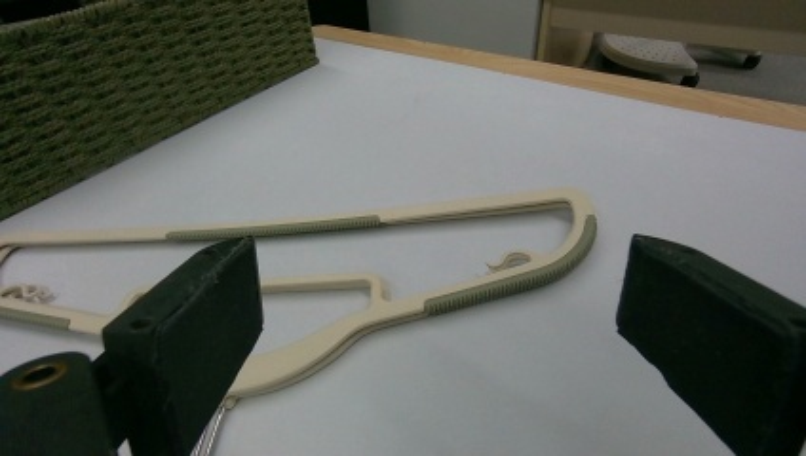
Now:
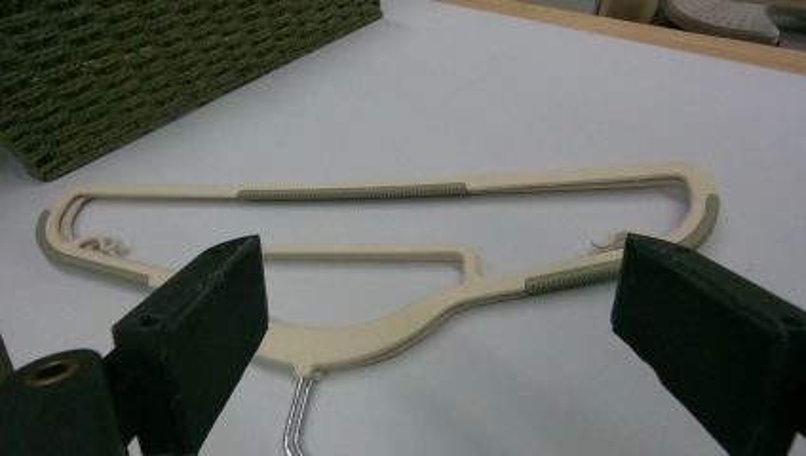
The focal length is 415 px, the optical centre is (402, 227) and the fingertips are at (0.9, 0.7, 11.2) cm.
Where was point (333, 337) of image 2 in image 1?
[247, 366]
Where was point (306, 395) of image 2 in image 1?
[218, 422]
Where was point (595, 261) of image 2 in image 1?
[488, 280]
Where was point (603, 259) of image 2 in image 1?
[494, 278]
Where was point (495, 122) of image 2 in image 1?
[412, 158]
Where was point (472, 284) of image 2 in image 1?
[377, 308]
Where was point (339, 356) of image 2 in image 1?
[250, 383]
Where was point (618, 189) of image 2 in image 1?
[515, 213]
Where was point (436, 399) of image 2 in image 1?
[339, 418]
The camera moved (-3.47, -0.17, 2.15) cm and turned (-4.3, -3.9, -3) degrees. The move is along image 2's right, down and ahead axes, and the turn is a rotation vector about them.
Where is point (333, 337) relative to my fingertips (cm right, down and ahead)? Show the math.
Match in image 1: (247, 366)
Lens distortion: small
Corrected for the turn = (247, 366) rotated by (4.3, 3.9, 3) degrees = (275, 322)
Shift in x = 275 - 333 = -58 px
Pixels from centre = 275 - 402 = -127 px
Depth = (focal length * move right - pixels from centre * move ahead) / shift = (415 * (-3.47) - (-127) * 2.15) / (-58) = (-1440.05 - (-273.05)) / (-58) = -1167 / (-58) = 20.1 cm
Right of the camera = (x - centre x) * depth / focal length = (333 - 402) * 20.1 / 415 = -3.3 cm
Down from the camera = (y - centre y) * depth / focal length = (337 - 227) * 20.1 / 415 = 5.3 cm
Offset = (right, down, depth) - fingertips = (-3.3, 5.3, 20.1) - (0.9, 0.7, 11.2) = (-4.2, 4.6, 8.9) cm
Between the fingers? no
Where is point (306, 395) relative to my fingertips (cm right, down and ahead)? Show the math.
Match in image 1: (218, 422)
Lens distortion: small
Corrected for the turn = (218, 422) rotated by (4.3, 3.9, 3) degrees = (247, 372)
Shift in x = 247 - 306 = -59 px
Pixels from centre = 247 - 402 = -155 px
Depth = (focal length * move right - pixels from centre * move ahead) / shift = (415 * (-3.47) - (-155) * 2.15) / (-59) = (-1440.05 - (-333.25)) / (-59) = -1106.8 / (-59) = 18.8 cm
Right of the camera = (x - centre x) * depth / focal length = (306 - 402) * 18.8 / 415 = -4.3 cm
Down from the camera = (y - centre y) * depth / focal length = (395 - 227) * 18.8 / 415 = 7.6 cm
Offset = (right, down, depth) - fingertips = (-4.3, 7.6, 18.8) - (0.9, 0.7, 11.2) = (-5.2, 6.9, 7.6) cm
Between the fingers? no
